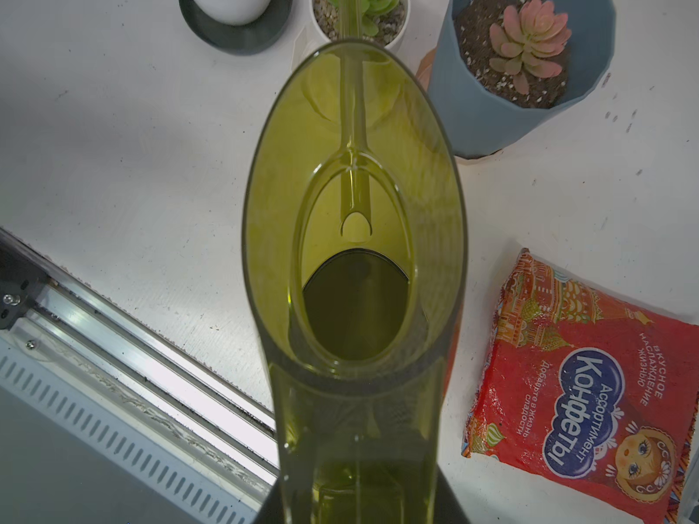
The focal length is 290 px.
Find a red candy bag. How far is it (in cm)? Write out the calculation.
Location: (592, 384)
Edge pixels: (559, 483), (627, 303)
Apparent size = √((627 − 559)² + (483 − 303)²) = 192 px
Physical size ≈ 19.2 cm
Distance = focal length × physical size / apparent size = 290 × 19.2 / 192 = 29.0 cm
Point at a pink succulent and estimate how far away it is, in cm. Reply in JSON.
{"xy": [534, 35], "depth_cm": 23.4}
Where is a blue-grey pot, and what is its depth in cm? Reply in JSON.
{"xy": [484, 122], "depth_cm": 24.6}
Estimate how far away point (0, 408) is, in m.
0.304
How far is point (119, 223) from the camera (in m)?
0.324
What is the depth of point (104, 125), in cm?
33.0
